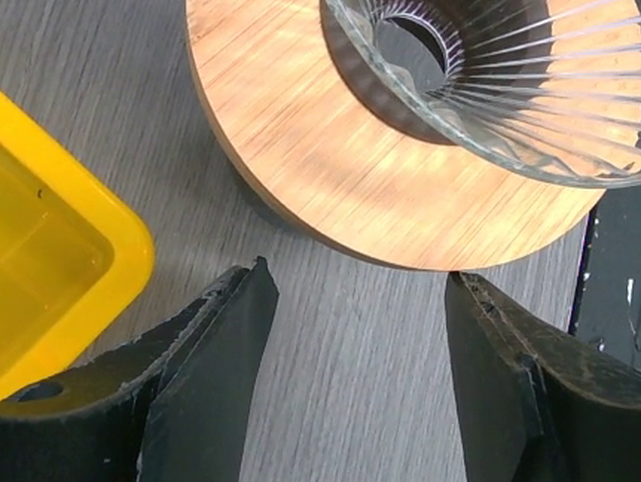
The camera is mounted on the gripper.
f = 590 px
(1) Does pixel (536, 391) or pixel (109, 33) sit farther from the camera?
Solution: Pixel (109, 33).
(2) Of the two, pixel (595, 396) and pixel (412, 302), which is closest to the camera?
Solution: Pixel (595, 396).
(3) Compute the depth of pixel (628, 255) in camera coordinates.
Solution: Around 311 millimetres.
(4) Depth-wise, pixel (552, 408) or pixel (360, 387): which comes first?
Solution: Pixel (552, 408).
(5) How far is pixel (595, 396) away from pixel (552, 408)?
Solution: Around 8 millimetres.
